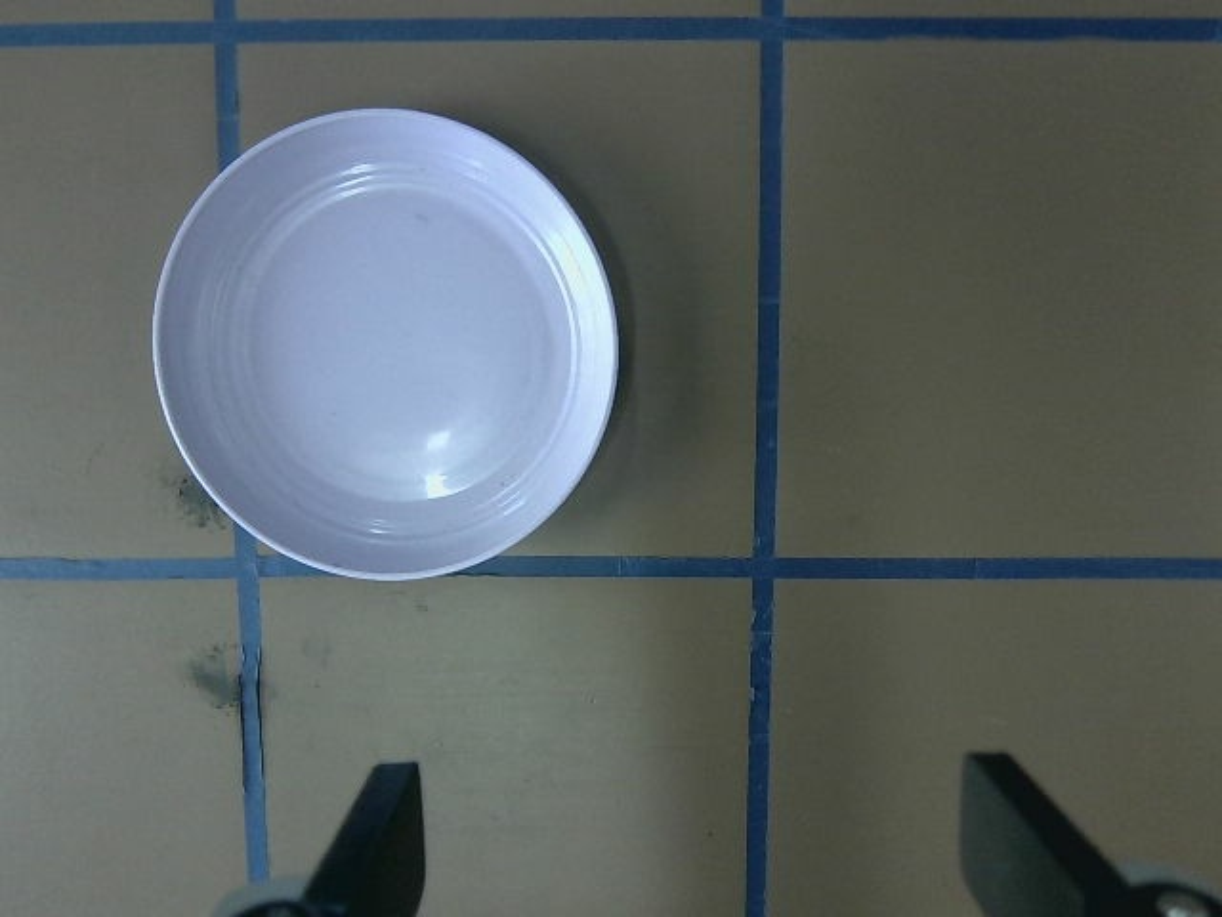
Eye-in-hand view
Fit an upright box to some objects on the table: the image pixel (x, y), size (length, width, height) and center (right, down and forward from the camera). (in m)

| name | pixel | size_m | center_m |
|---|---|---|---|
| white plate | [384, 344] | [0.195, 0.193, 0.025] | [-0.098, -0.048, 0.393] |

